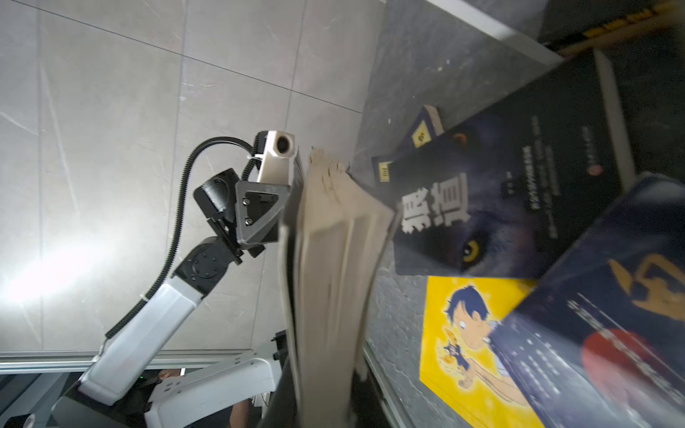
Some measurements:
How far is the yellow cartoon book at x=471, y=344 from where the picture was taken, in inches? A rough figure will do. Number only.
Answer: 9
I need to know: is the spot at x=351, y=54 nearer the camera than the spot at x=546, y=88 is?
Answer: No
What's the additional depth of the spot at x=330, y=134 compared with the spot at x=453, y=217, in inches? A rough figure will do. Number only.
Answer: 17
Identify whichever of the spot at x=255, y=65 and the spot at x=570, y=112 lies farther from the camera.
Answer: spot at x=255, y=65
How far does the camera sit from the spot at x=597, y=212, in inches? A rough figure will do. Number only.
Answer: 6
